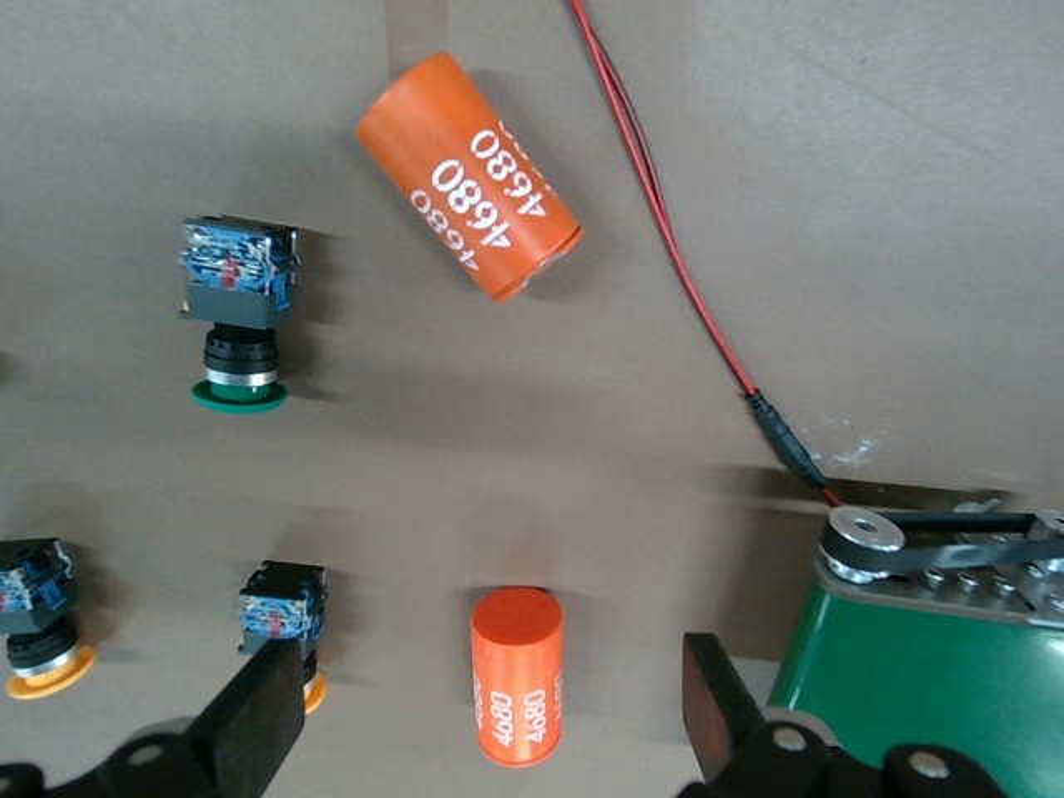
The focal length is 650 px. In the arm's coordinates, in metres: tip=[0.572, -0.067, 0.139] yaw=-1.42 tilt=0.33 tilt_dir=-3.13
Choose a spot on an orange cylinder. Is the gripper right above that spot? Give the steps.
Orange cylinder: at (519, 675)
Going straight down, the gripper lands at: (529, 410)
Error right in the picture ≈ -0.005 m
Error up in the picture ≈ -0.118 m
Picture right, in the arm's axes = (cos(yaw), sin(yaw)) = (cos(-1.42), sin(-1.42)) = (0.150, -0.989)
Picture up, in the arm's axes = (-sin(yaw), cos(yaw)) = (0.989, 0.150)
Move = error right × picture right + error up × picture up = -0.005 × (0.150, -0.989) + (-0.118) × (0.989, 0.150) = (-0.117, -0.013) m
New position = tip + move = (0.572, -0.067) + (-0.117, -0.013) = (0.455, -0.080) m
Distance to move = √((-0.117)² + (-0.013)²) = 0.118 m
Lined up (within 0.02 m)? 0.118 ≥ 0.02, so no
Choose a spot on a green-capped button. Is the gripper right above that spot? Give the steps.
Green-capped button: at (236, 318)
Going straight down, the gripper lands at: (529, 410)
Error right in the picture ≈ -0.115 m
Error up in the picture ≈ 0.053 m
Picture right, in the arm's axes = (cos(yaw), sin(yaw)) = (cos(-1.42), sin(-1.42)) = (0.150, -0.989)
Picture up, in the arm's axes = (-sin(yaw), cos(yaw)) = (0.989, 0.150)
Move = error right × picture right + error up × picture up = -0.115 × (0.150, -0.989) + 0.053 × (0.989, 0.150) = (0.035, 0.122) m
New position = tip + move = (0.572, -0.067) + (0.035, 0.122) = (0.607, 0.055) m
Distance to move = √(0.035² + 0.122²) = 0.127 m
Lined up (within 0.02 m)? 0.127 ≥ 0.02, so no
